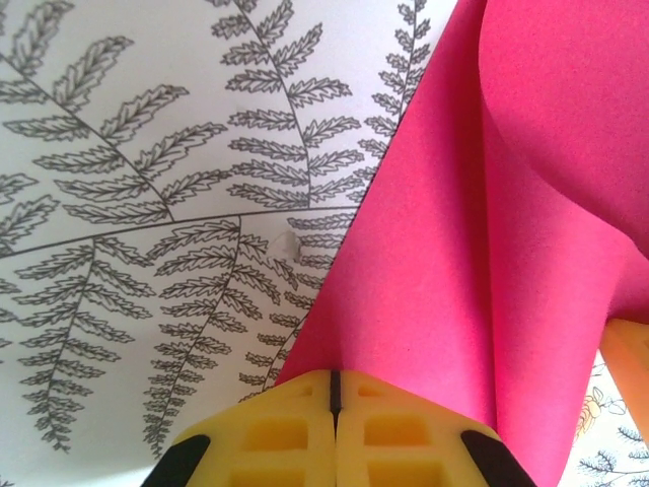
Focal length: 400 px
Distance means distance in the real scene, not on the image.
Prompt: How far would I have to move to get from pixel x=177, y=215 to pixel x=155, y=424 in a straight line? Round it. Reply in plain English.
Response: The actual distance between pixel x=177, y=215 and pixel x=155, y=424 is close to 2 inches.

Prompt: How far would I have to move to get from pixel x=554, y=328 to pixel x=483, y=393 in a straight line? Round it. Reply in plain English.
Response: The actual distance between pixel x=554, y=328 and pixel x=483, y=393 is close to 1 inch.

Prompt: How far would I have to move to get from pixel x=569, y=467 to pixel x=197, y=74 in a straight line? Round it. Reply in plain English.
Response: The actual distance between pixel x=569, y=467 and pixel x=197, y=74 is close to 7 inches.

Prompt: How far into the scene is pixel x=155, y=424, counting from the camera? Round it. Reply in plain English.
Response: The camera sees pixel x=155, y=424 at a depth of 3 inches.

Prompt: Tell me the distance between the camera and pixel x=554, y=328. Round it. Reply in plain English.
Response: The depth at pixel x=554, y=328 is 4 inches.

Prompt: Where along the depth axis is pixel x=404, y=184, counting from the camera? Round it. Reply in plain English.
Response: Seen from the camera, pixel x=404, y=184 lies at a depth of 3 inches.

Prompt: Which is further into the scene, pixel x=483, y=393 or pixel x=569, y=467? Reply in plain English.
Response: As for pixel x=483, y=393 and pixel x=569, y=467, the farther away is pixel x=569, y=467.

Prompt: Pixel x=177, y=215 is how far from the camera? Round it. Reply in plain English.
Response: In this image, the depth of pixel x=177, y=215 is roughly 3 inches.

